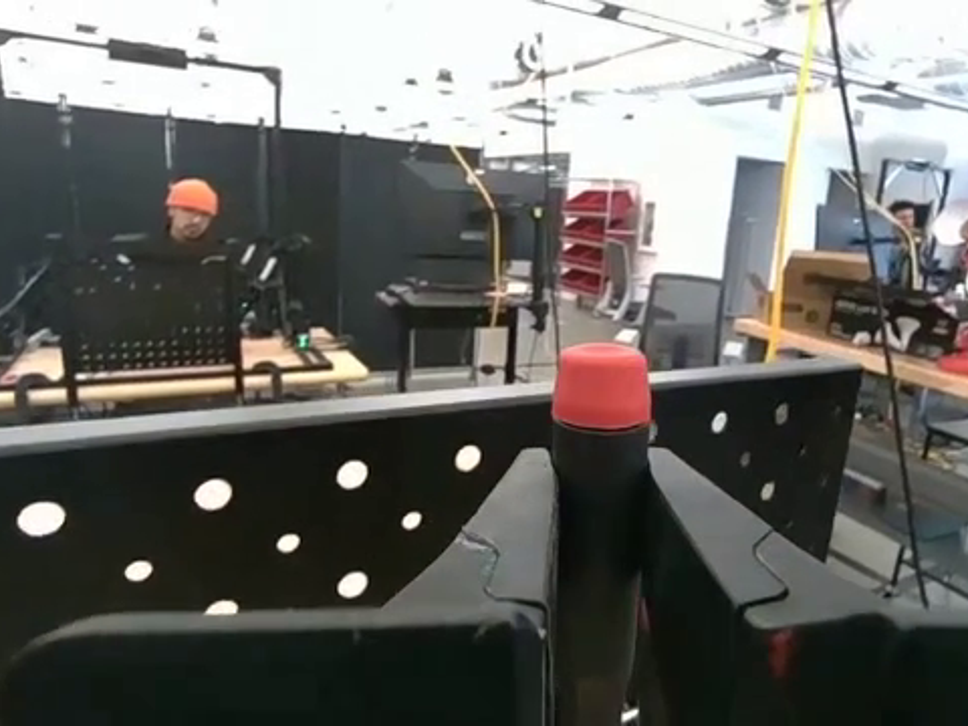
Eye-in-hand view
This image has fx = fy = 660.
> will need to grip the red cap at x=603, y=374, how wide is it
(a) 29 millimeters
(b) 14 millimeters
(b) 14 millimeters
